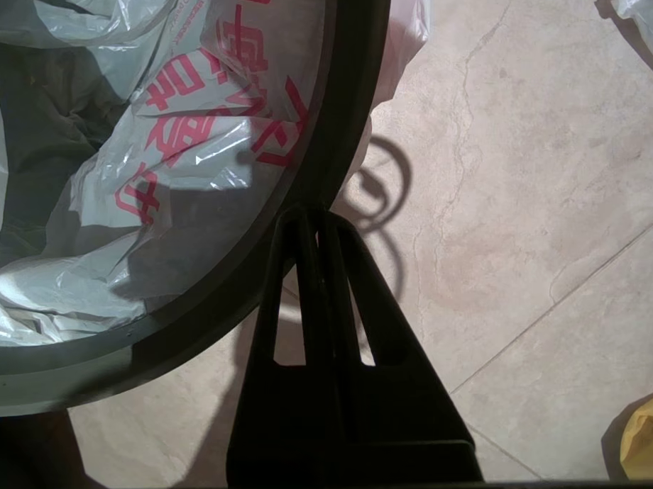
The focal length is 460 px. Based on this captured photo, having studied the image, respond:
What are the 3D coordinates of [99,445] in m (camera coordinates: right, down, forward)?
(-0.259, 0.230, 0.503)

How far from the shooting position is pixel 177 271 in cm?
14.4

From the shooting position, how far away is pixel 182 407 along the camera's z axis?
0.491 m

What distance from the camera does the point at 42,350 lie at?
0.156 meters

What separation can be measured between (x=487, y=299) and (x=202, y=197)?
374 mm

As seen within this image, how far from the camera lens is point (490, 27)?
36.3 centimetres

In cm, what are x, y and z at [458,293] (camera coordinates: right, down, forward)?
(12.5, 4.7, 45.3)

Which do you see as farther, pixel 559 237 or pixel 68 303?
pixel 559 237

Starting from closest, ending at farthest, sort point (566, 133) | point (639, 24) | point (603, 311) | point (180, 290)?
1. point (180, 290)
2. point (639, 24)
3. point (566, 133)
4. point (603, 311)

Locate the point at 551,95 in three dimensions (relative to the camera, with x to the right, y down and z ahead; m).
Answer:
(0.181, -0.121, 0.386)

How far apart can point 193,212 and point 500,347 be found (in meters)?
0.412

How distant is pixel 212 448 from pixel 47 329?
1.343 ft

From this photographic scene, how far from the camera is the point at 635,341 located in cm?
48.3

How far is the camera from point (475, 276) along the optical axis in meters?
0.446

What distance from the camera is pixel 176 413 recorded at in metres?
0.493

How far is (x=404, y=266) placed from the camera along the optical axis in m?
0.440

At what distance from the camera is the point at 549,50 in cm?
37.3

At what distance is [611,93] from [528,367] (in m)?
0.267

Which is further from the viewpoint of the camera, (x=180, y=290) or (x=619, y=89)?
(x=619, y=89)

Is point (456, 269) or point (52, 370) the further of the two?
point (456, 269)

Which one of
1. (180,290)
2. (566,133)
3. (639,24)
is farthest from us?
(566,133)

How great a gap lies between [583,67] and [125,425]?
0.557 metres

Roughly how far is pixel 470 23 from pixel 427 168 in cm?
11.5
